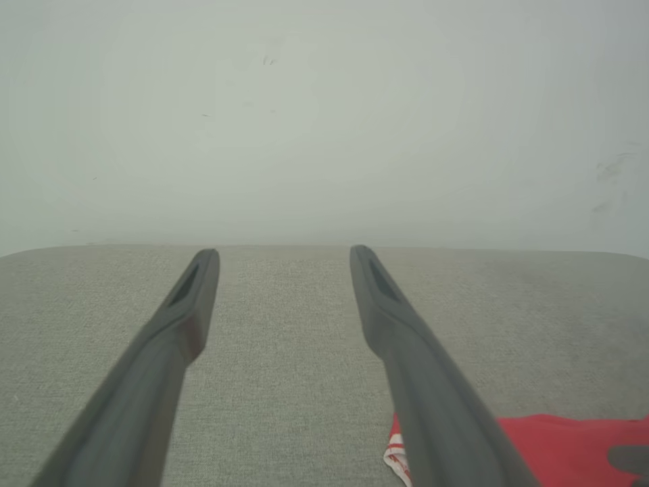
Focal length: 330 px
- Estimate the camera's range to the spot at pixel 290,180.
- 635 mm
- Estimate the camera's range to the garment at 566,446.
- 249 mm
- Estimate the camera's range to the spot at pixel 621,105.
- 657 mm
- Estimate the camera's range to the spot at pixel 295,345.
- 317 mm
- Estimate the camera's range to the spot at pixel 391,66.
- 564 mm
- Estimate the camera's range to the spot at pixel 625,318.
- 409 mm
